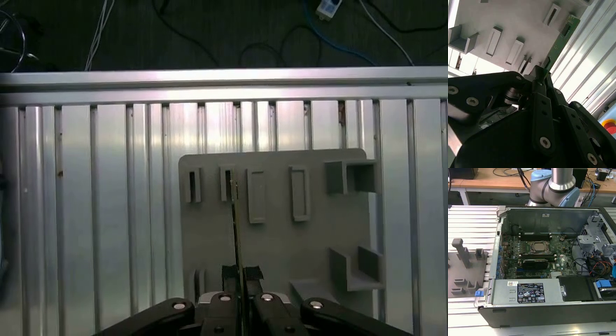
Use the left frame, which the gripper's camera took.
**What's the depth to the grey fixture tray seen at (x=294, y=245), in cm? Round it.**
Approximately 30 centimeters.

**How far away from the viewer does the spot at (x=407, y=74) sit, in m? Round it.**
Approximately 0.31 meters.

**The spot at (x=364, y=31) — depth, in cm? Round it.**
Approximately 116 centimeters.

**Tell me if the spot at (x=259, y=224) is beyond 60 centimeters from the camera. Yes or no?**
No.

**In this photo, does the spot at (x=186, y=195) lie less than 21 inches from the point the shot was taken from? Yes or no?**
Yes.

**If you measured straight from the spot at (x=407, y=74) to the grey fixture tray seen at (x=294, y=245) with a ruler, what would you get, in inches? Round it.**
Approximately 9 inches.

